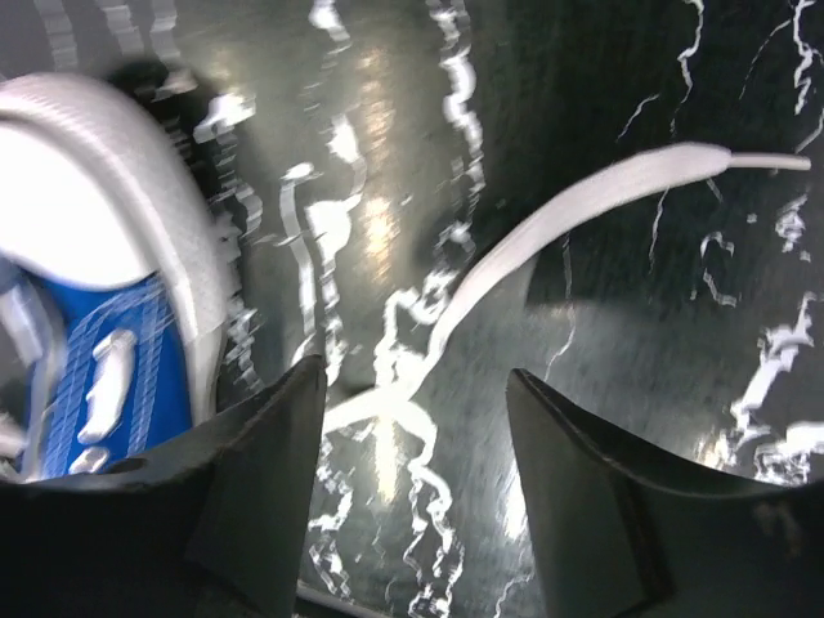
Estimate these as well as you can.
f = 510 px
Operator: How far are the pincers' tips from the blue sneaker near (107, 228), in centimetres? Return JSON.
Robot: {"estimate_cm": 10.3}
